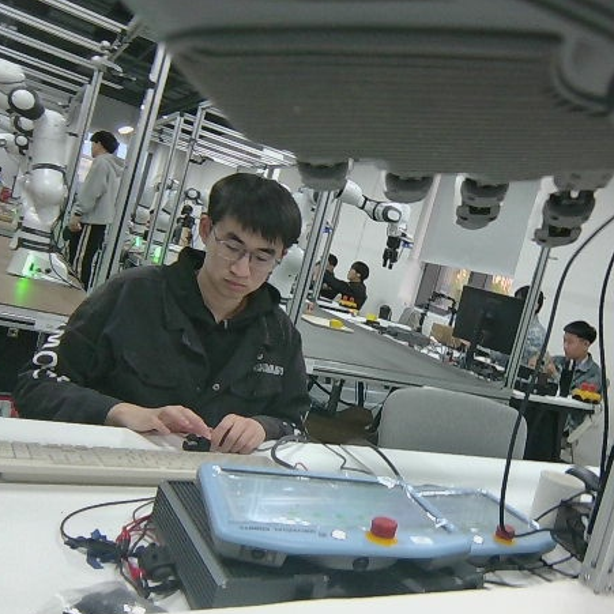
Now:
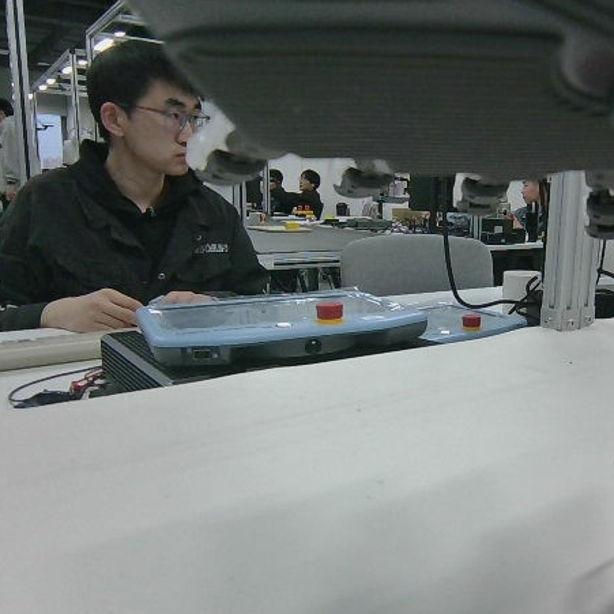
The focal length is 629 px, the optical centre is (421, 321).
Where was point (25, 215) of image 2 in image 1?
[109, 304]
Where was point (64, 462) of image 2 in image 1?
out of view
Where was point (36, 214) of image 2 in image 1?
[121, 306]
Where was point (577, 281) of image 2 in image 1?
out of view
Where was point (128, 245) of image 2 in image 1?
[194, 352]
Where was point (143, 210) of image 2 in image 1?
[218, 321]
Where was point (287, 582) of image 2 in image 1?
out of view
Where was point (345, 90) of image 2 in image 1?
on the gripper
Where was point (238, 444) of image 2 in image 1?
out of view
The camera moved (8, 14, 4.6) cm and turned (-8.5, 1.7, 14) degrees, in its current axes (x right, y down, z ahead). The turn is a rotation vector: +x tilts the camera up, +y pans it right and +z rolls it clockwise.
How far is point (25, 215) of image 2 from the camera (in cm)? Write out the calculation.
Same point in image 1: (109, 304)
Lens distortion: small
Without the rotation = (109, 304) rotated by (8.5, -1.7, -14) degrees = (77, 290)
Shift in y = 290 − 215 = 75 px
Pixels from centre = 290 − 321 = -31 px
Depth = (focal length × move down − pixels from centre × move ahead) ÷ shift = (629 × 14 − (-31) × 4.6) ÷ 75 = (8806 − (-142.6)) ÷ 75 = 8948.6 ÷ 75 = 119.3 cm
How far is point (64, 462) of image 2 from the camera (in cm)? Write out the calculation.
Same point in image 1: out of view, so can't triangulate
Depth by eye ≈ 36.2 cm
